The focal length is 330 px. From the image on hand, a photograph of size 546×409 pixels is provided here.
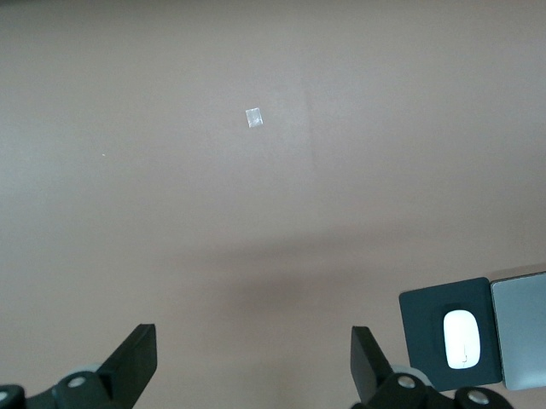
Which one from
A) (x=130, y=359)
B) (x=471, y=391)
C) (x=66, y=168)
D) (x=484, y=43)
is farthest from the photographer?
(x=66, y=168)

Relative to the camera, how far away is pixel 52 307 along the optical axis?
0.63 meters

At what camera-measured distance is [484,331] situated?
59.6cm

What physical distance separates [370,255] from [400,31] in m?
0.38

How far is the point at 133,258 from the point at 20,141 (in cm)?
29.3

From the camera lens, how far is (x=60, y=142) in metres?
0.59

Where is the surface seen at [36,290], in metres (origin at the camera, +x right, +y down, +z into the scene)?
(-0.460, 0.157, 0.629)

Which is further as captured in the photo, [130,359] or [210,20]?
[210,20]

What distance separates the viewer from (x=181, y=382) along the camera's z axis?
63.5 centimetres

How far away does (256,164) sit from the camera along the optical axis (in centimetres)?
58.2

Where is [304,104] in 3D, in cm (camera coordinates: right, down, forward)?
(4.9, -17.8, 56.6)

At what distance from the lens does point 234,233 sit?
59.9 cm

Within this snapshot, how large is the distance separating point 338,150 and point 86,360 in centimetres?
62.5

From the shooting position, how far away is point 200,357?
62.8cm

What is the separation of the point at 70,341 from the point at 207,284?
0.30 metres

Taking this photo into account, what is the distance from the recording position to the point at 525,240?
0.58 meters

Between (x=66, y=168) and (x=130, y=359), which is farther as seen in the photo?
(x=66, y=168)

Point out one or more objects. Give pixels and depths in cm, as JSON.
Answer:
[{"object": "shut silver laptop", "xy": [520, 328], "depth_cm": 58.6}, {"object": "white mouse", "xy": [461, 338], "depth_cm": 59.1}]
